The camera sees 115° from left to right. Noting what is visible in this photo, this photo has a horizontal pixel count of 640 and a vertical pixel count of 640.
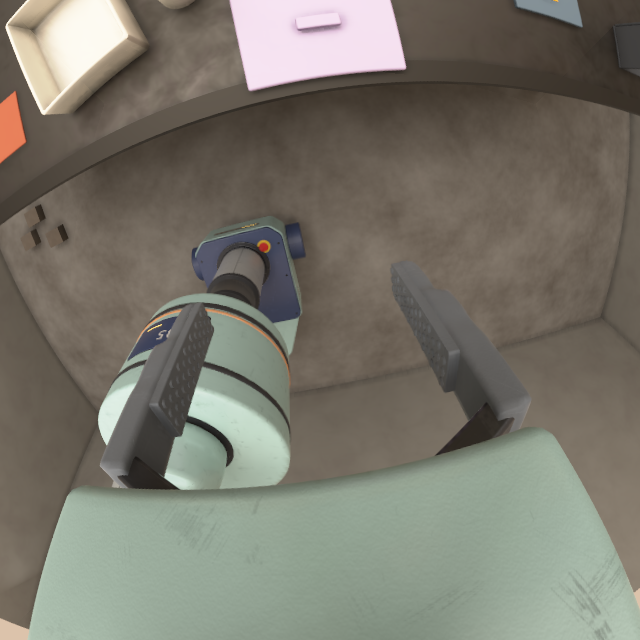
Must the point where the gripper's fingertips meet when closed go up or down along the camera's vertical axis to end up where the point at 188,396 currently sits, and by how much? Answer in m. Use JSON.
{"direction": "down", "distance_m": 0.035}

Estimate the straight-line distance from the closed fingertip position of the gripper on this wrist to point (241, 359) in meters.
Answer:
0.374

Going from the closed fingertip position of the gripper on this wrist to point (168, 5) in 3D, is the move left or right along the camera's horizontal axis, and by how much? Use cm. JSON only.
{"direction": "left", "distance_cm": 23.6}

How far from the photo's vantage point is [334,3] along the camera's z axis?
330 mm

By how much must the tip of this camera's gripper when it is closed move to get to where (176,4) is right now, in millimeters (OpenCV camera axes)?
(-221, -498, 159)

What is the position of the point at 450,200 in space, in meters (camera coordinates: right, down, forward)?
(0.583, -0.533, 1.275)

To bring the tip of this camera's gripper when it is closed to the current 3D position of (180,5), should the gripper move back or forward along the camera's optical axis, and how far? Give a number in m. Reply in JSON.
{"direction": "forward", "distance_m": 0.167}

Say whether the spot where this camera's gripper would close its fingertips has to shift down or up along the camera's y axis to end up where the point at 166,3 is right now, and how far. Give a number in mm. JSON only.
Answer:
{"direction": "up", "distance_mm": 495}

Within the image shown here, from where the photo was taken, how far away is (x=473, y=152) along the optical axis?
3.788 feet

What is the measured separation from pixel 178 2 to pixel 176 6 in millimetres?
16

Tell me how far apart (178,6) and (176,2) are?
1.9cm

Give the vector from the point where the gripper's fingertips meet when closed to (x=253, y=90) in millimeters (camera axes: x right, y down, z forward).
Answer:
(-96, -353, 271)

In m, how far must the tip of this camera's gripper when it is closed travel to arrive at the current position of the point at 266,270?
1.034

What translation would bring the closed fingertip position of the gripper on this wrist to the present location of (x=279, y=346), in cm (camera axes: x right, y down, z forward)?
(-6.9, 6.1, 48.1)

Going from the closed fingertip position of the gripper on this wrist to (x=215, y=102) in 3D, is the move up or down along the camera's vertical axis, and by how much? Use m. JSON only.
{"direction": "up", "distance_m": 0.344}

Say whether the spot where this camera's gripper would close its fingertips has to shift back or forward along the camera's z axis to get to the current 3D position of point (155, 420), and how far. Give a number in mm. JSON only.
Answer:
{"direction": "back", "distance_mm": 52}

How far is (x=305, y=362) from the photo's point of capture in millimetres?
1703

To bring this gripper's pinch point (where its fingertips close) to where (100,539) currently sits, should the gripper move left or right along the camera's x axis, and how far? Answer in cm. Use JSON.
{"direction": "left", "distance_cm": 2.4}

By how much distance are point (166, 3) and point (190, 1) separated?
0.041 m

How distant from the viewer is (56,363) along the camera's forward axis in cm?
153.7
